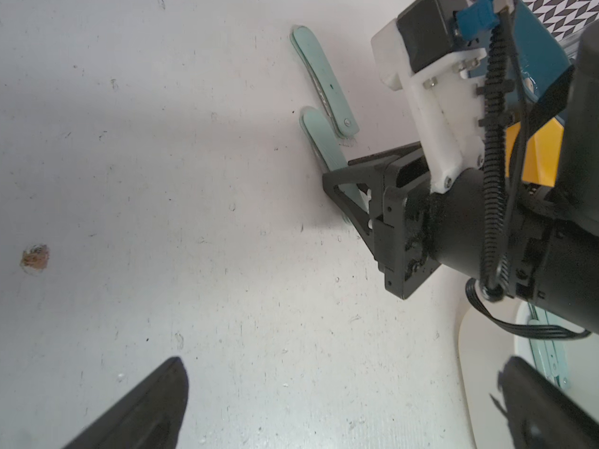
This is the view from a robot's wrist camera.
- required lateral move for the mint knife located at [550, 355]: Right.
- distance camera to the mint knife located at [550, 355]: 15.9 inches.
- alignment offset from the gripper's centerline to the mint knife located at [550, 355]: Right: 10.9 inches, down: 10.7 inches.
